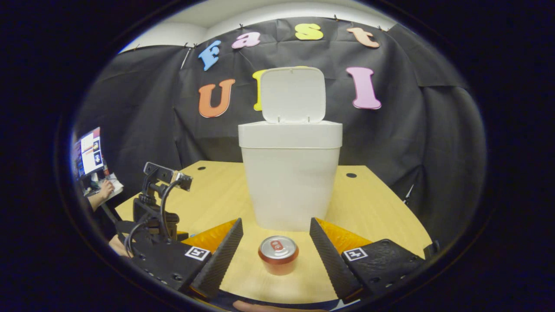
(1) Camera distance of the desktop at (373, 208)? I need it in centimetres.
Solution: Approximately 35.9 centimeters.
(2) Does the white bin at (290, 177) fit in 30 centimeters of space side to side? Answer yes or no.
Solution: Yes.
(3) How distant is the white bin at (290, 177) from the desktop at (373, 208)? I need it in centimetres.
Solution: Approximately 34.1 centimeters.
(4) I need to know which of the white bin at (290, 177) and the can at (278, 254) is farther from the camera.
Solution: The white bin.
